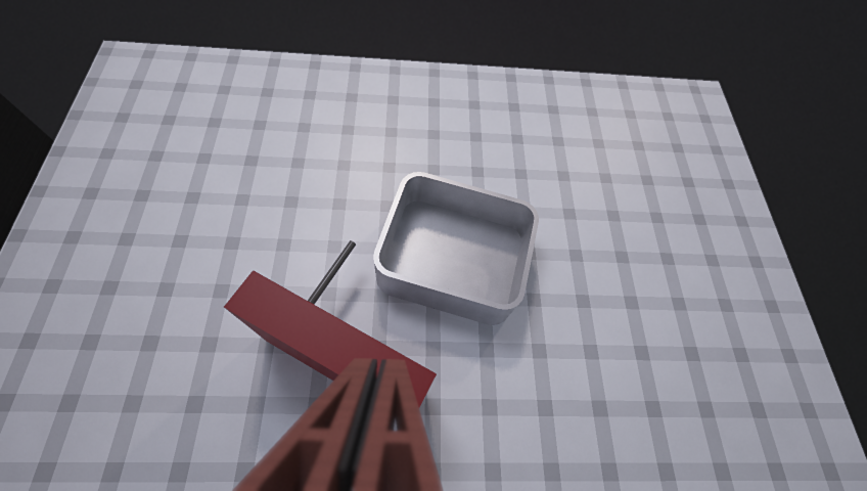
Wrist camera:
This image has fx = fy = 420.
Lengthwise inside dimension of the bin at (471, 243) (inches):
4.5 inches
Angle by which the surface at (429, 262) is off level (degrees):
0 deg
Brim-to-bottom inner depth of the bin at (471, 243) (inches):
1.7 inches
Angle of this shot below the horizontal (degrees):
64 deg
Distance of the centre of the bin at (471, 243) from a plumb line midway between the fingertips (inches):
5.9 inches
